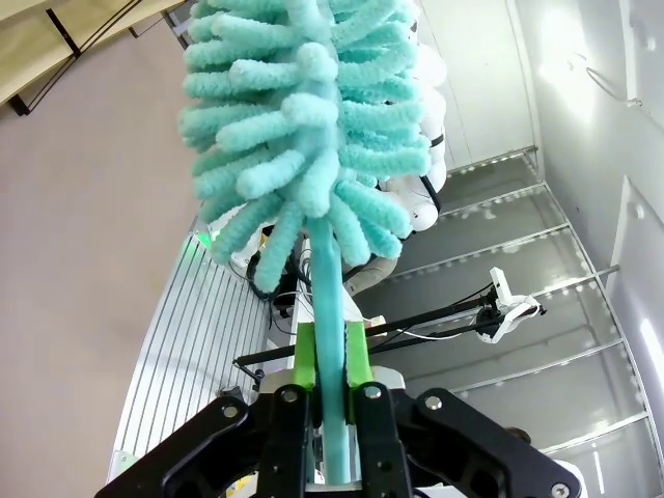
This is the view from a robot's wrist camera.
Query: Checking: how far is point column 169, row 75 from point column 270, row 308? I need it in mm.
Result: 783mm.
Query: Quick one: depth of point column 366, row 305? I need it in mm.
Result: 3433mm.
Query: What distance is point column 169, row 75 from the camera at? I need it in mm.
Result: 791mm.
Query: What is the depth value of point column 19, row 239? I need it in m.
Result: 0.381m.
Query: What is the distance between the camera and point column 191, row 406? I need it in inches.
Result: 30.7in.
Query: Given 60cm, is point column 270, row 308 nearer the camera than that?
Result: No.
